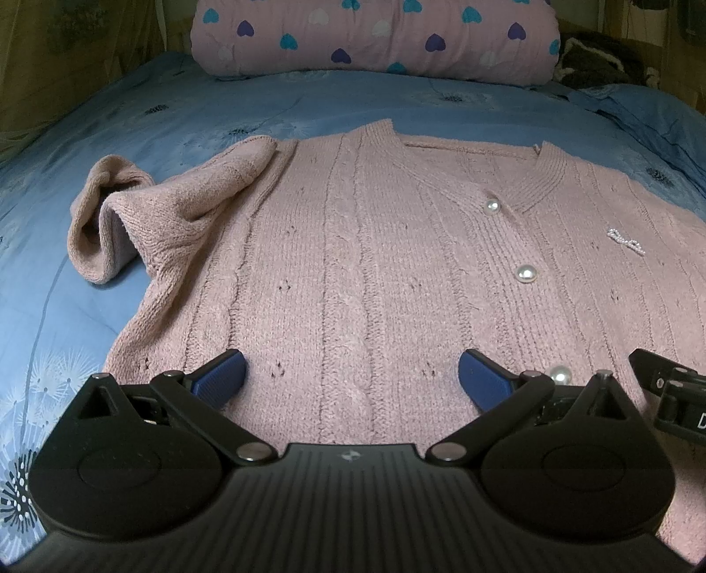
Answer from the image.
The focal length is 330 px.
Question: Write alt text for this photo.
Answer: A robot gripper reaches toward a pink knitted cardigan laid out on a blue patterned bed.

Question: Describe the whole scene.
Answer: A pink cable-knit cardigan with pearl-like buttons lies on a bed with a blue patterned sheet. Behind it is a pink bolster-like roll printed with hearts. A black gripper with blue pads is in the foreground.

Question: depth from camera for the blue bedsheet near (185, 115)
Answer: About 18.7 inches

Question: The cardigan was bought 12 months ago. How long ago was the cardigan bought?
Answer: The cardigan was bought 12 months ago.

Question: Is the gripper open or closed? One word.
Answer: Open

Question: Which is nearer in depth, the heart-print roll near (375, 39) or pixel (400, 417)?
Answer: Pixel (400, 417)

